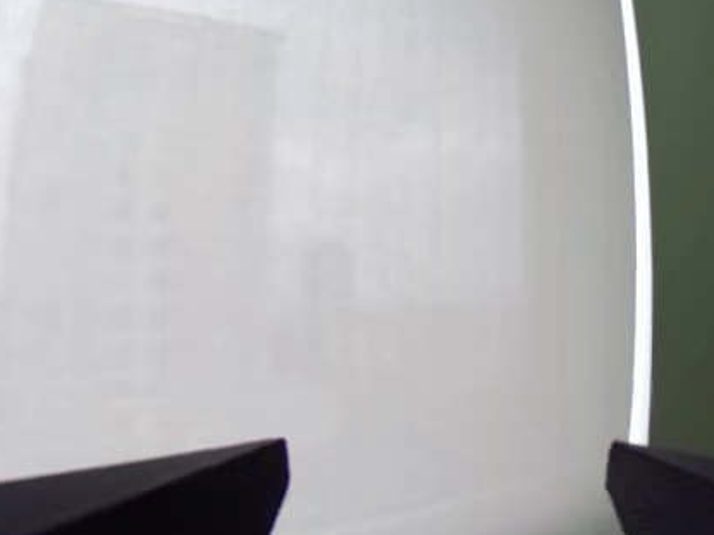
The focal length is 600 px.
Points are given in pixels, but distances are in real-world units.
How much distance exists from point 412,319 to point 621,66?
1.820 ft

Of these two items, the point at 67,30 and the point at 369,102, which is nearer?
the point at 67,30

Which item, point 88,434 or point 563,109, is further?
point 563,109

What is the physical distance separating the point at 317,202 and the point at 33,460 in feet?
1.110

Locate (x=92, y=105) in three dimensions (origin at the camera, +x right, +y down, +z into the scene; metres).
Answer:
(-0.221, -0.133, 0.443)

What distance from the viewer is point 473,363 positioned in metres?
0.638

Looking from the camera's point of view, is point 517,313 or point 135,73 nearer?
point 135,73

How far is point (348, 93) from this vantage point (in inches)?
22.47

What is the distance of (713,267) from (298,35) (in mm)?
827

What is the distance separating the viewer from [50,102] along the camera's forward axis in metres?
0.424

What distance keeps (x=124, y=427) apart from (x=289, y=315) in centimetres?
17.8

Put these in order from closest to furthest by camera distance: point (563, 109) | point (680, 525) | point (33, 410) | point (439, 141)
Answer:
point (680, 525) → point (33, 410) → point (439, 141) → point (563, 109)

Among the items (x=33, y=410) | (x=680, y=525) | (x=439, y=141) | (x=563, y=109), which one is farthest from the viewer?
(x=563, y=109)

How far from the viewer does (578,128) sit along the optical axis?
0.752 m

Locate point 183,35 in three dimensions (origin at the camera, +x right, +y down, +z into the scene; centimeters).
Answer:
(-15.9, -20.5, 48.5)

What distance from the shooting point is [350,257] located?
1.856 ft

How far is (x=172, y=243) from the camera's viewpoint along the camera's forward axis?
0.479 meters

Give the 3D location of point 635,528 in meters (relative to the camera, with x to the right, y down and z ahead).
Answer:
(0.048, 0.046, 0.089)

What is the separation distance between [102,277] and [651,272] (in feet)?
2.446

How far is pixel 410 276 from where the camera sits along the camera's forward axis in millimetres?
600

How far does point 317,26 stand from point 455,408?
16.63 inches

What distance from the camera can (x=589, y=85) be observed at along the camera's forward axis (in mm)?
773

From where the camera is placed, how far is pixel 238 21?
0.512 meters
